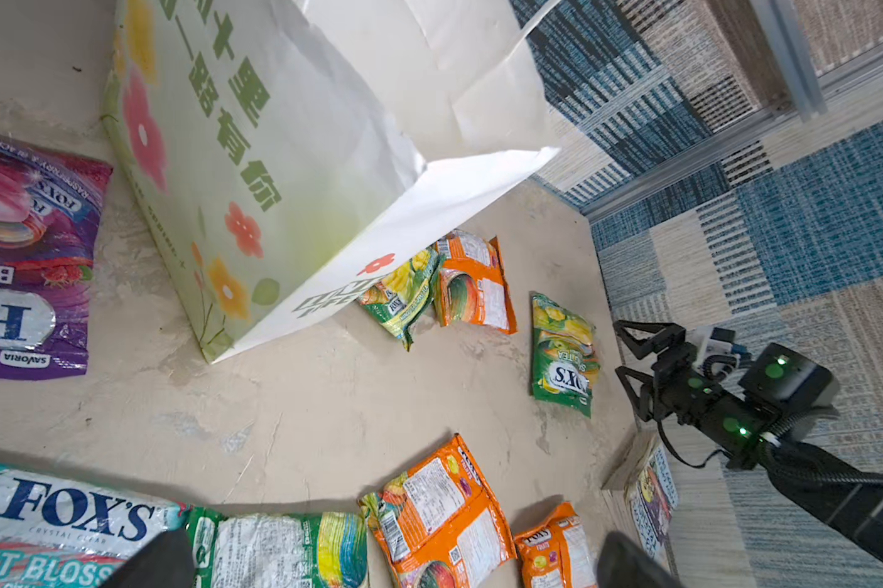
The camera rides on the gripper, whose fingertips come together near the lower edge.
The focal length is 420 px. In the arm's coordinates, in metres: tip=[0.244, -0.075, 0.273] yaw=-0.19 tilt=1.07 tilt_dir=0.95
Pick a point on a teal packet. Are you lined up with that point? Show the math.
Teal packet: at (20, 539)
Spot straight below the gripper: (149, 546)
Gap right in the image ≈ -0.068 m
Gap up in the image ≈ 0.004 m
Image right, in the arm's axes = (cos(yaw), sin(yaw)) = (cos(-0.19), sin(-0.19)) = (0.982, -0.189)
Image up, in the arm's axes = (-sin(yaw), cos(yaw)) = (0.189, 0.982)
Move = gap right × image right + gap up × image up = -0.068 × (0.982, -0.189) + 0.004 × (0.189, 0.982) = (-0.066, 0.017) m
New position = tip + move = (0.244, -0.075) + (-0.066, 0.017) = (0.178, -0.058) m
Distance to move = √((-0.066)² + 0.017²) = 0.068 m
Lined up (within 0.02 m)? 0.068 ≥ 0.02, so no
